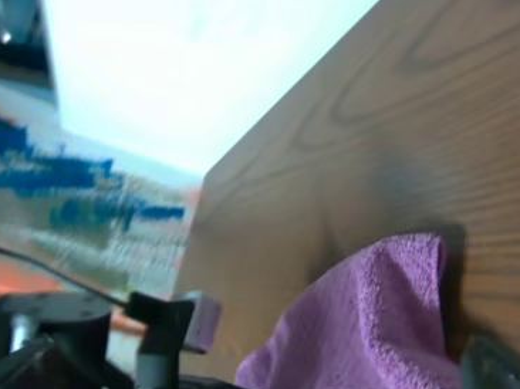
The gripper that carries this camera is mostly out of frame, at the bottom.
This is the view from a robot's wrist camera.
### Euclidean distance, fingertips → the cloth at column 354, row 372?
203 mm

